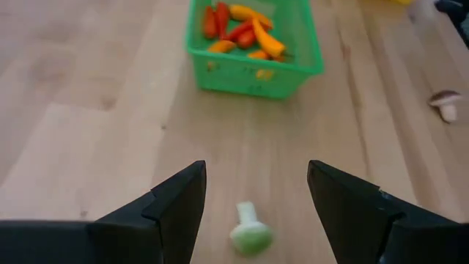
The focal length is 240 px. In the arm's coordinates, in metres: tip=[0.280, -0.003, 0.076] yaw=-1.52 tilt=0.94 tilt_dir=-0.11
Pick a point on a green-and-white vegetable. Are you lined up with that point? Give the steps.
Green-and-white vegetable: pixel (251, 235)
Where the gripper would land, going straight down: (226, 218)
Offset right in the image ~ 0.012 m
Offset up in the image ~ -0.016 m
Image right, in the arm's axes = (cos(yaw), sin(yaw)) = (cos(-1.52), sin(-1.52)) = (0.051, -0.999)
Image up, in the arm's axes = (-sin(yaw), cos(yaw)) = (0.999, 0.051)
Move = offset right * image right + offset up * image up = 0.012 * (0.051, -0.999) + (-0.016) * (0.999, 0.051) = (-0.015, -0.013) m
Goal = tip + move = (0.280, -0.003) + (-0.015, -0.013) = (0.265, -0.016) m
Length of the move = sqrt((-0.015)**2 + (-0.013)**2) = 0.01985 m
Lined up (within 0.02 m)? 0.01985 < 0.02, so yes
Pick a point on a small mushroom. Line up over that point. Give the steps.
Small mushroom: pixel (443, 99)
Where the gripper would land, going straight down: (226, 218)
Offset right in the image ~ 0.243 m
Offset up in the image ~ 0.137 m
Image right, in the arm's axes = (cos(yaw), sin(yaw)) = (cos(-1.52), sin(-1.52)) = (0.051, -0.999)
Image up, in the arm's axes = (-sin(yaw), cos(yaw)) = (0.999, 0.051)
Move = offset right * image right + offset up * image up = 0.243 * (0.051, -0.999) + 0.137 * (0.999, 0.051) = (0.149, -0.236) m
Goal = tip + move = (0.280, -0.003) + (0.149, -0.236) = (0.429, -0.239) m
Length of the move = sqrt(0.149**2 + (-0.236)**2) = 0.279 m
Lined up to begin with (within 0.02 m)? 0.279 >= 0.02, so no
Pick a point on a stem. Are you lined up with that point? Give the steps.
Stem: pixel (246, 211)
Where the gripper would land, going straight down: (226, 218)
Offset right in the image ~ 0.012 m
Offset up in the image ~ 0.002 m
Image right, in the arm's axes = (cos(yaw), sin(yaw)) = (cos(-1.52), sin(-1.52)) = (0.051, -0.999)
Image up, in the arm's axes = (-sin(yaw), cos(yaw)) = (0.999, 0.051)
Move = offset right * image right + offset up * image up = 0.012 * (0.051, -0.999) + 0.002 * (0.999, 0.051) = (0.003, -0.012) m
Goal = tip + move = (0.280, -0.003) + (0.003, -0.012) = (0.283, -0.015) m
Length of the move = sqrt(0.003**2 + (-0.012)**2) = 0.012 m
Lined up (within 0.02 m)? 0.012 < 0.02, so yes
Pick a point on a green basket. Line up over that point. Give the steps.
Green basket: pixel (229, 72)
Where the gripper would land, going straight down: (226, 218)
Offset right in the image ~ -0.010 m
Offset up in the image ~ 0.106 m
Image right, in the arm's axes = (cos(yaw), sin(yaw)) = (cos(-1.52), sin(-1.52)) = (0.051, -0.999)
Image up, in the arm's axes = (-sin(yaw), cos(yaw)) = (0.999, 0.051)
Move = offset right * image right + offset up * image up = -0.010 * (0.051, -0.999) + 0.106 * (0.999, 0.051) = (0.105, 0.015) m
Goal = tip + move = (0.280, -0.003) + (0.105, 0.015) = (0.385, 0.012) m
Length of the move = sqrt(0.105**2 + 0.015**2) = 0.106 m
Lined up to begin with (within 0.02 m)? 0.106 >= 0.02, so no
